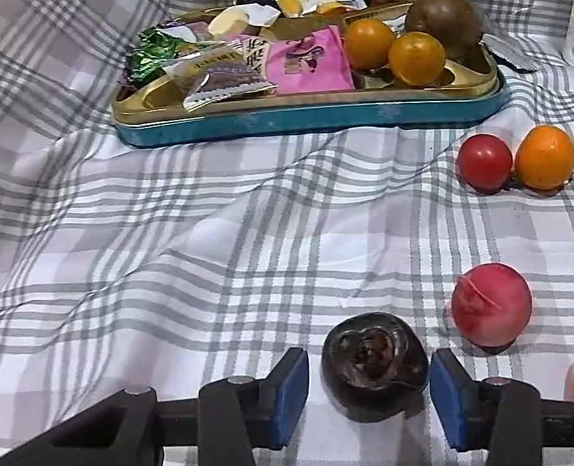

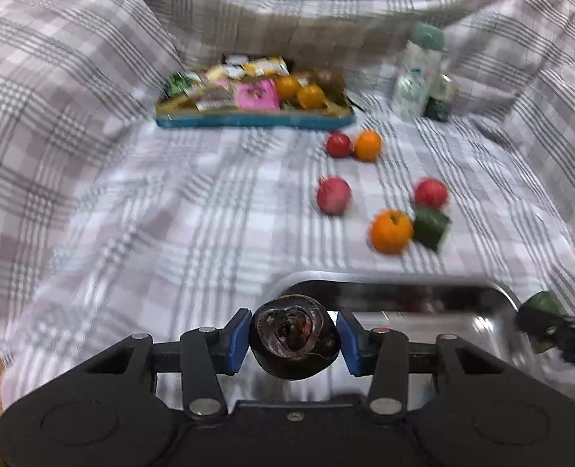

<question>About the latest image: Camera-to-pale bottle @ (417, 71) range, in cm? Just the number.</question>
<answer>45.4</answer>
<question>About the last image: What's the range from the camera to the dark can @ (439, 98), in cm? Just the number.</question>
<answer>49.1</answer>
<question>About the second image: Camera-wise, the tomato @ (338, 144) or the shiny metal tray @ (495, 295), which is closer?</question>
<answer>shiny metal tray</answer>
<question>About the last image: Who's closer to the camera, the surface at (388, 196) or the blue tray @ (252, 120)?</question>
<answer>surface at (388, 196)</answer>
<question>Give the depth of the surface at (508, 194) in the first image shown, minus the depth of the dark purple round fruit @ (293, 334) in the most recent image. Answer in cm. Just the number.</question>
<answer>13.2</answer>
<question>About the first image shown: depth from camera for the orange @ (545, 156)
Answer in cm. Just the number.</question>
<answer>24.5</answer>
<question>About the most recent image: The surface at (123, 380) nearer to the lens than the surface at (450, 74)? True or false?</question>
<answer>true</answer>
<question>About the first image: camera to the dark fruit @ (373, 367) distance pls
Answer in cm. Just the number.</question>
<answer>17.8</answer>
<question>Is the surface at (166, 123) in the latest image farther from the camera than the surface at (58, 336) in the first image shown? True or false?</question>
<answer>true</answer>
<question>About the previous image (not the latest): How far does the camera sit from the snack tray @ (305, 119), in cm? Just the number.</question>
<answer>32.2</answer>
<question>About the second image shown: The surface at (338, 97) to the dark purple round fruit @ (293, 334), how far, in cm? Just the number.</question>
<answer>42.5</answer>
